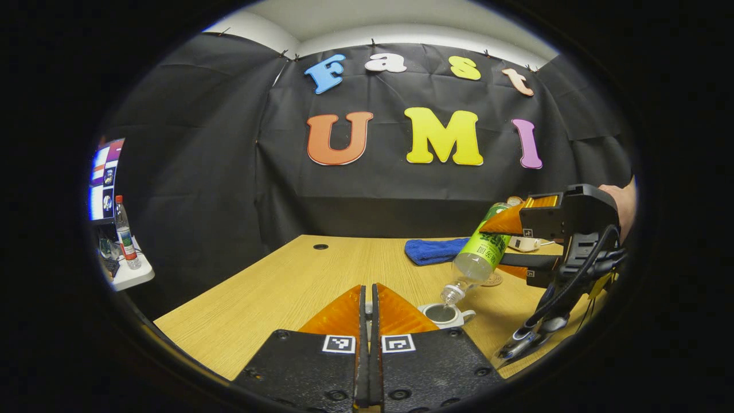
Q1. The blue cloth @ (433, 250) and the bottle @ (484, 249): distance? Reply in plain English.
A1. Around 29.8 cm, point to point.

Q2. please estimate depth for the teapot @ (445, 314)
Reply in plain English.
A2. That's 18.8 cm.

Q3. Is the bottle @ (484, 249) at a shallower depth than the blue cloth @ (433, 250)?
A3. Yes.

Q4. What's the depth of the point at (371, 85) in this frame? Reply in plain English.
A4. Roughly 69.2 cm.

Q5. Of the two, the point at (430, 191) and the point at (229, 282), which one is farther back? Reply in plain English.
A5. It would be the point at (430, 191).

